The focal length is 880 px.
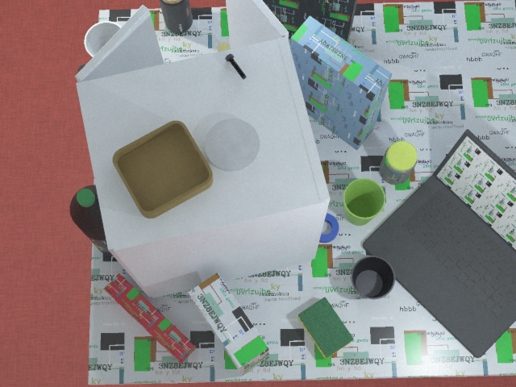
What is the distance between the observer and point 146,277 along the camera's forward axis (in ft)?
5.240

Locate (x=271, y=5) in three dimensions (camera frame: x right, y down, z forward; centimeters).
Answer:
(2.8, -39.1, 183.0)

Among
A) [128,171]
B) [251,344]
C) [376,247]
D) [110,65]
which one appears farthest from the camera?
[376,247]

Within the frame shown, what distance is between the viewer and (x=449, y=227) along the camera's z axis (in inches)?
72.00

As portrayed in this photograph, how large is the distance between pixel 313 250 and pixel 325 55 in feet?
1.243

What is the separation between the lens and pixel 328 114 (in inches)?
71.90

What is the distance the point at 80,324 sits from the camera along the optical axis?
2553 millimetres

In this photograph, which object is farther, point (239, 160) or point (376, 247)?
point (376, 247)

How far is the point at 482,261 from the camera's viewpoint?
5.935 feet

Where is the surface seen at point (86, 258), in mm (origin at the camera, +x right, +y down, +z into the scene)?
(-506, 192, 2605)

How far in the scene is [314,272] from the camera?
182.1 cm

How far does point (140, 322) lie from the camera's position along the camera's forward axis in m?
1.760

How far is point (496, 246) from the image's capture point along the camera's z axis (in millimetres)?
1817

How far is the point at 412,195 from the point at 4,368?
4.402 feet

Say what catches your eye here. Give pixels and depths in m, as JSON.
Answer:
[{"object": "tray", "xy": [163, 169], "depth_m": 1.379}]

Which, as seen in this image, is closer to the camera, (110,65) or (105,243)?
(110,65)

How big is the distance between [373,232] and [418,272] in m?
0.123

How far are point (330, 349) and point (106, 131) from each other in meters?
0.655
